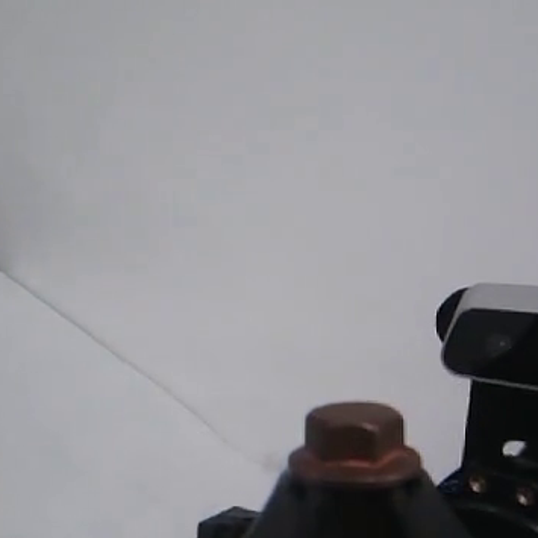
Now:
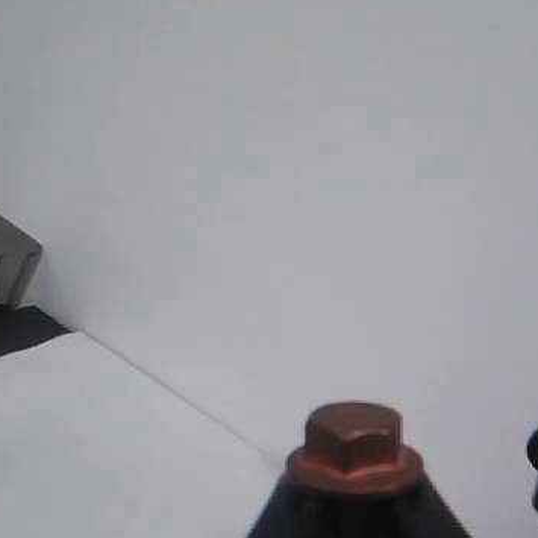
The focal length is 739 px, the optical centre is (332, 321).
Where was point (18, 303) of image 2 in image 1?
out of view
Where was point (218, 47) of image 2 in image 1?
out of view
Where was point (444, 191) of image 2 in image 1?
[405, 145]
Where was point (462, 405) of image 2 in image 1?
[407, 369]
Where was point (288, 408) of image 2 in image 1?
[224, 365]
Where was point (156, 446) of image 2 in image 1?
[79, 394]
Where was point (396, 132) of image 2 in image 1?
[359, 79]
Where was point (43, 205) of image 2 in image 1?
out of view
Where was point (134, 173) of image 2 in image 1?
[71, 101]
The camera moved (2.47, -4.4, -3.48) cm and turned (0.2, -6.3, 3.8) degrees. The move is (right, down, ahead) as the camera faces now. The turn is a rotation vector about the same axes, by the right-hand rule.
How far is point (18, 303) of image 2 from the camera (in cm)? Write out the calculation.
Same point in image 1: out of view, so can't triangulate
Estimated depth: about 90.7 cm
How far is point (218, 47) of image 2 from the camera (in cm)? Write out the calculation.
Same point in image 1: out of view, so can't triangulate
Estimated depth: about 77.0 cm
